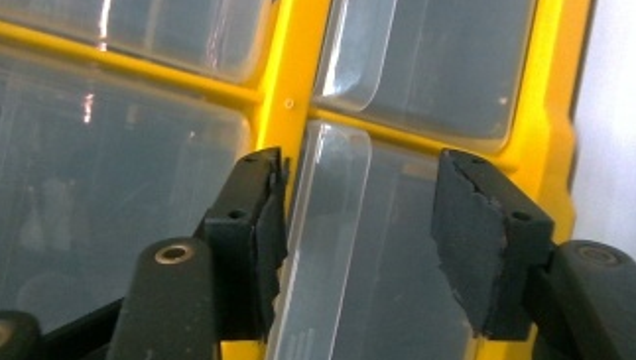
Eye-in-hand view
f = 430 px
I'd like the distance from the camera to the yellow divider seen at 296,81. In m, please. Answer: 0.110m
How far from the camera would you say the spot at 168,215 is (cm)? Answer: 10.5cm
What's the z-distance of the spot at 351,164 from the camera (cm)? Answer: 11.4cm
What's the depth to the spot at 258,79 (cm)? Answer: 11.1cm
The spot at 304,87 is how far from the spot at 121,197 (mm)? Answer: 52mm
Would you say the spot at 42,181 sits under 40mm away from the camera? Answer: No
